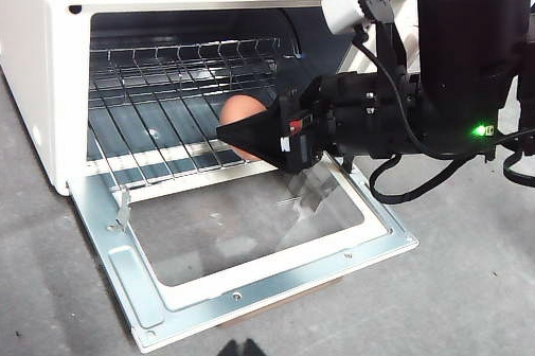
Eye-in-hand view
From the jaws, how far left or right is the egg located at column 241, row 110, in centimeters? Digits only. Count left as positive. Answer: 0.2
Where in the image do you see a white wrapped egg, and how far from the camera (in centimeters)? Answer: can't see any white wrapped egg
